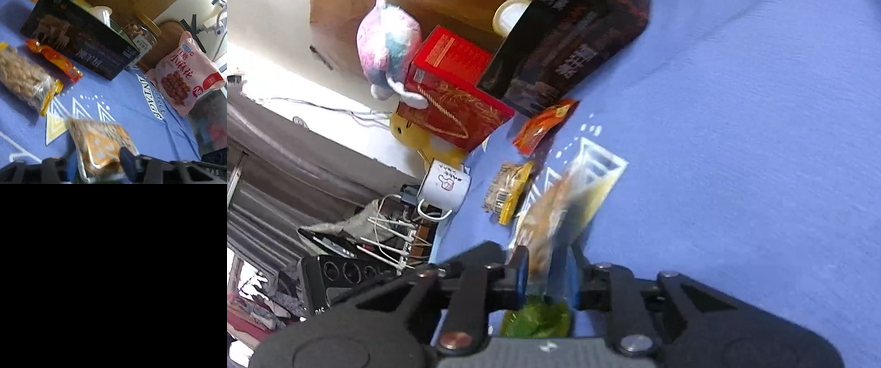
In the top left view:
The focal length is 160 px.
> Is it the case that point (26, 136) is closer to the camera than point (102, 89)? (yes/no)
yes
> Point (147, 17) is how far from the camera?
0.383 metres
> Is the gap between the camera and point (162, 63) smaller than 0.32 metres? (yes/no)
no
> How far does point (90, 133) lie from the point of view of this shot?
0.148 metres
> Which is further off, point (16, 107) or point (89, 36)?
point (89, 36)
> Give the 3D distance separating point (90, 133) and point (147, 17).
0.349 metres
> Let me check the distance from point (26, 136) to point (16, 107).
0.030 metres
